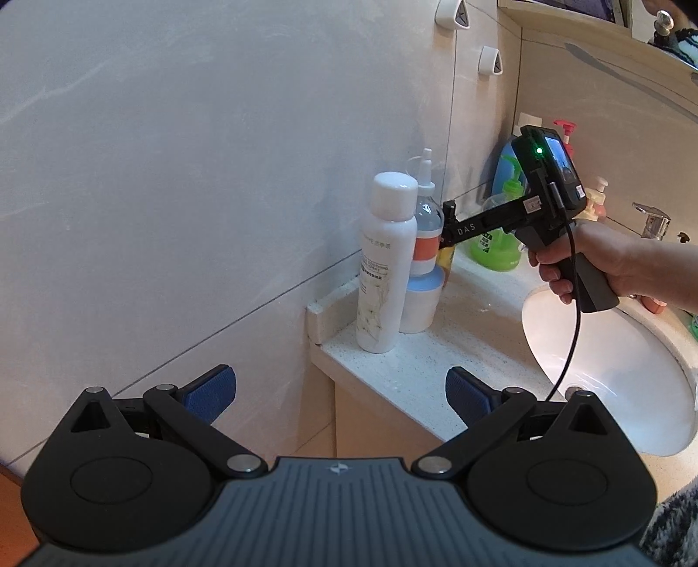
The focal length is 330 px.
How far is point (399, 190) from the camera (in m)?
0.224
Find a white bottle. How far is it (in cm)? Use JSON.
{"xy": [388, 225], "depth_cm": 24.1}
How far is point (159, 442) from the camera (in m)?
0.060
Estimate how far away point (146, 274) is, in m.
0.180
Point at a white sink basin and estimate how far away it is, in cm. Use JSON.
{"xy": [611, 361], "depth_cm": 42.1}
